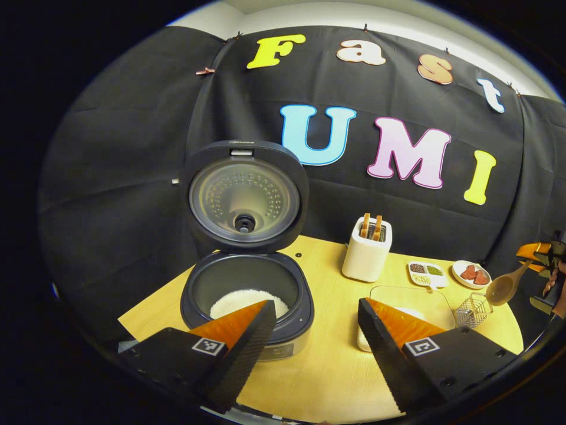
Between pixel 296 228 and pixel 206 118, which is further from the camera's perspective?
pixel 206 118

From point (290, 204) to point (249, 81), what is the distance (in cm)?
87.3

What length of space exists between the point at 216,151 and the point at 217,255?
0.807 ft

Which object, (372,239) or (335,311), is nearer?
(335,311)

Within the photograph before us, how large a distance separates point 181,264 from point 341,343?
0.974m

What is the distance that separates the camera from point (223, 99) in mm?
793

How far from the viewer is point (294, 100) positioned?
708mm

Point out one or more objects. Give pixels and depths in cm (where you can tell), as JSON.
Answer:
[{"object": "white toaster", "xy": [366, 257], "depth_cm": 48.3}, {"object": "plate", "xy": [471, 273], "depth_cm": 40.7}, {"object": "clear container", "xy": [412, 298]}, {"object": "small wire basket", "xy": [473, 311]}, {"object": "yellow table", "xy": [323, 378]}]

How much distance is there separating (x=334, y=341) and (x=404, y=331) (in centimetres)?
34.2

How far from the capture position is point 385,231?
1.766 ft

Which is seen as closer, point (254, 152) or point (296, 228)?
point (254, 152)

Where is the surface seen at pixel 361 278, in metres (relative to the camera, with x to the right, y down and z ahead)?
(0.234, 0.232, 0.511)

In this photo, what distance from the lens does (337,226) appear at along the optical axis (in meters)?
0.786

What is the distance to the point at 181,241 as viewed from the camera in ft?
3.159

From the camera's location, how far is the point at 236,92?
0.775 meters

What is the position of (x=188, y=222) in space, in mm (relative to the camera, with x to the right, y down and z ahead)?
(-195, 22, 354)

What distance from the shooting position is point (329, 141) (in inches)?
27.87

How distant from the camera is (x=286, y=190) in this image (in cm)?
32.5
